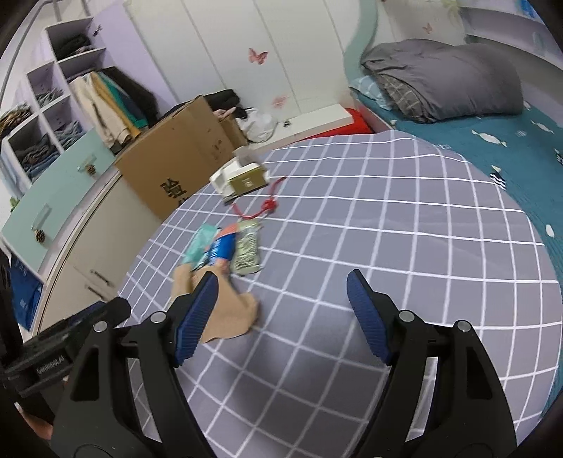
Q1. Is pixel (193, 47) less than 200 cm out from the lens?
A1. yep

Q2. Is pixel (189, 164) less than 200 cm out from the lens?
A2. yep

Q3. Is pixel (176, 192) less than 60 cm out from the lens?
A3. nope

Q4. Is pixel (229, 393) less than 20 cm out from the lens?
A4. yep

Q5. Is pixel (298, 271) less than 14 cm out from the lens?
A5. nope

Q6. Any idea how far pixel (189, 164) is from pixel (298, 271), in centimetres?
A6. That's roughly 78.8 cm.

